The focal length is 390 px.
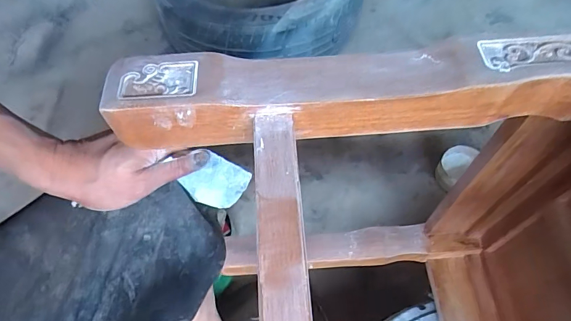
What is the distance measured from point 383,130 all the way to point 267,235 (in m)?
0.120

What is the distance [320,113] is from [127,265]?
218 millimetres

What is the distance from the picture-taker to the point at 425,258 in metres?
0.586

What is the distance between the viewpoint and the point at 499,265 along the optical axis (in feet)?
1.788

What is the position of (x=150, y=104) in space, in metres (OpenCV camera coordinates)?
(-0.085, -0.035, 0.242)

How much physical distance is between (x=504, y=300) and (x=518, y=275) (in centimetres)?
4.2

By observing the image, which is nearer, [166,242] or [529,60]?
[529,60]

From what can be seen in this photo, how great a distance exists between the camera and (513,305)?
519mm

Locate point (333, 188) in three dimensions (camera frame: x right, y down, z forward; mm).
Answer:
(108, 64, 877)

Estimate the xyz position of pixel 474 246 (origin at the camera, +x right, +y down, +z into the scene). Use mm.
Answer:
(277, 126, 568)

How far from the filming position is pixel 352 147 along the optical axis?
2.895 ft

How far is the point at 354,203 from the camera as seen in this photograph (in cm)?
86.3

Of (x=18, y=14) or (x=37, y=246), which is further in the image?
(x=18, y=14)

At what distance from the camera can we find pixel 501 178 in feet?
1.414

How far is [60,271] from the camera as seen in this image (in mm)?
318

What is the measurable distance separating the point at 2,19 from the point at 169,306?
143.6 cm

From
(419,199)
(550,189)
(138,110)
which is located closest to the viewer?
(138,110)

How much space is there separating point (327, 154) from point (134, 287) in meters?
0.613

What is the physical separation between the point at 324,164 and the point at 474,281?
0.412 m

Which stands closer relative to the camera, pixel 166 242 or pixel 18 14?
pixel 166 242

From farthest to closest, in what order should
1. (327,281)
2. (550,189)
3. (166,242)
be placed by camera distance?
(327,281)
(550,189)
(166,242)

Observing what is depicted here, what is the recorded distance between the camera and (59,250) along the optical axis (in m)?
0.327

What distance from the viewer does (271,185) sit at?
230 mm
